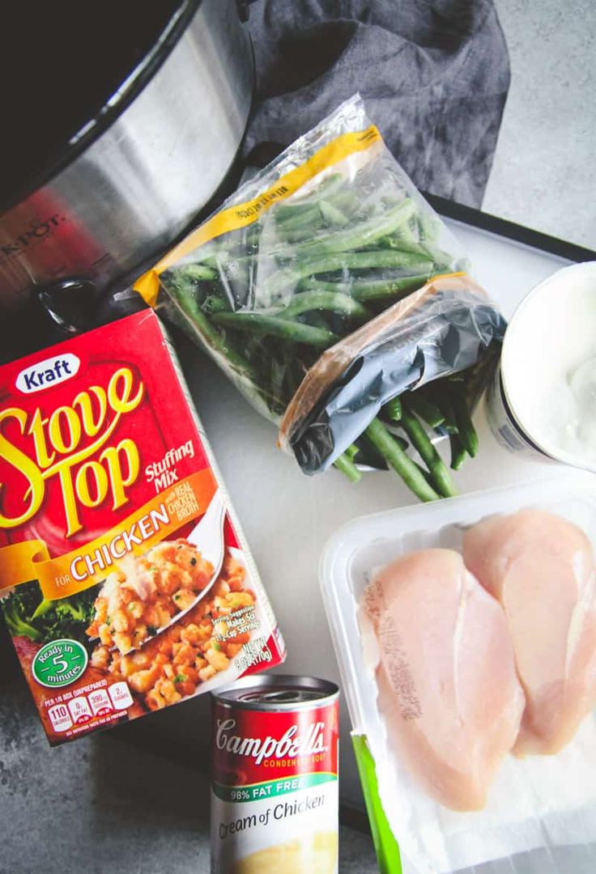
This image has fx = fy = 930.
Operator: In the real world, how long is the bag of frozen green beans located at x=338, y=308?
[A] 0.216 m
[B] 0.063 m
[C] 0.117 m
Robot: [A] 0.216 m
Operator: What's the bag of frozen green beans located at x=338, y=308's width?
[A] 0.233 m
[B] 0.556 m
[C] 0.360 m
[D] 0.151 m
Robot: [D] 0.151 m
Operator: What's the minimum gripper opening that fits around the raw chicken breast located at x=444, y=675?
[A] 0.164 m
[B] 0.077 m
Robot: [B] 0.077 m
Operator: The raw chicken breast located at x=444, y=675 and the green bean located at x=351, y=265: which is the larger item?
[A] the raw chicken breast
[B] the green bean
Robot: [A] the raw chicken breast
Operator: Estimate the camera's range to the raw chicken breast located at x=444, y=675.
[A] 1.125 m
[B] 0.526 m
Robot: [B] 0.526 m
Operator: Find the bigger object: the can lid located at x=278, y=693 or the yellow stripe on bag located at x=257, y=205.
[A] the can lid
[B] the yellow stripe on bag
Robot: [B] the yellow stripe on bag
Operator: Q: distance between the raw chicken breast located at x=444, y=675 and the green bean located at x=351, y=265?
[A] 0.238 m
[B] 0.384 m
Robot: [A] 0.238 m
